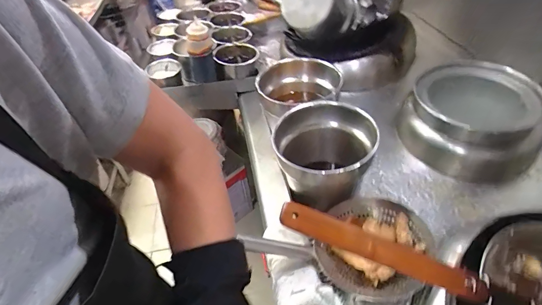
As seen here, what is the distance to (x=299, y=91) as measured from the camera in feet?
3.325

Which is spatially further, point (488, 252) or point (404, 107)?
point (404, 107)

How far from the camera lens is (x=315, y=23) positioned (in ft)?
3.281

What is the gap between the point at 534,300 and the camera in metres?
0.504

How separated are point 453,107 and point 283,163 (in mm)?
631

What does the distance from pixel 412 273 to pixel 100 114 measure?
453mm

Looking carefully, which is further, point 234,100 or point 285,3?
point 234,100

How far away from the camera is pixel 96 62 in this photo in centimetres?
25.0

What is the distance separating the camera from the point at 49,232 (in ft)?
0.625

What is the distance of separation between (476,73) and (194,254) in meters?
0.936

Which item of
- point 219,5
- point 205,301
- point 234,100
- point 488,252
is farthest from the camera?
point 219,5

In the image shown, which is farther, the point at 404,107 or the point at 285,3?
the point at 285,3

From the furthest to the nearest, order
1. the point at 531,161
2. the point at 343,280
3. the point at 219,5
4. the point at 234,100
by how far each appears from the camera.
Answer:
the point at 219,5 → the point at 234,100 → the point at 531,161 → the point at 343,280

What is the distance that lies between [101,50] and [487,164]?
0.910 metres

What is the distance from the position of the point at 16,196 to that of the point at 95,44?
13.5 centimetres

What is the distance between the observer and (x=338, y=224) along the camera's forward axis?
0.473 metres

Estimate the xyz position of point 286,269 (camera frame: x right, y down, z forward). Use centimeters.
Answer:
(3.4, 24.7, 67.9)

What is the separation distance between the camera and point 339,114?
791 mm

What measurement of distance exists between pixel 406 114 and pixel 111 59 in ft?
2.852

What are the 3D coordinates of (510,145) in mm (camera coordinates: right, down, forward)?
(583, -17, 783)

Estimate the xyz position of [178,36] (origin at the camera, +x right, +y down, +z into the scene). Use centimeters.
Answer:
(-35.8, -45.1, 124.9)

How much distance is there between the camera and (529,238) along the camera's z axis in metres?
0.554

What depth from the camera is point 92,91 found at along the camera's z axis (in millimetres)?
241
